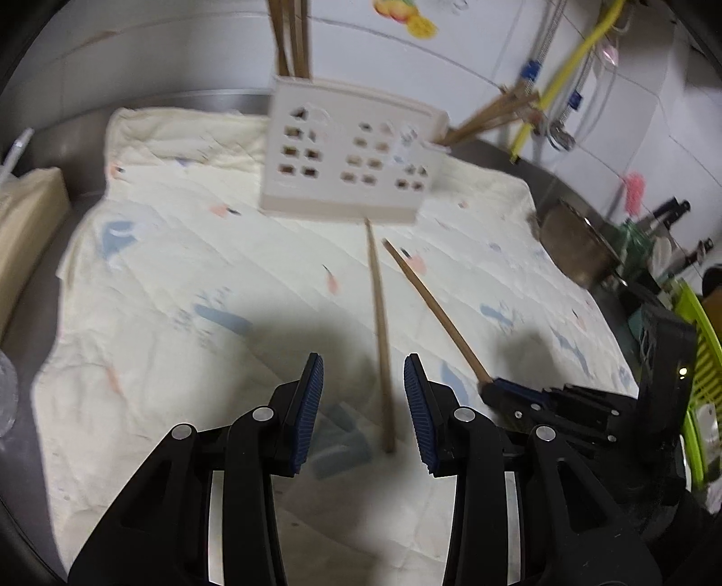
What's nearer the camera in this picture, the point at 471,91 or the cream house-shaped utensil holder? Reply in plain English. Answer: The cream house-shaped utensil holder sits closer.
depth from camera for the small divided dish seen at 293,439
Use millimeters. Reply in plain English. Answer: No small divided dish in view, so I can't say.
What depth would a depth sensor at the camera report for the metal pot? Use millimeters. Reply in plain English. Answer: It's 357 mm away.
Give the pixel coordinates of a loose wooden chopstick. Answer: 381,343
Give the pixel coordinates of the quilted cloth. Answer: 226,280
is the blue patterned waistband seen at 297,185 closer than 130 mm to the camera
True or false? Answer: I don't see a blue patterned waistband.
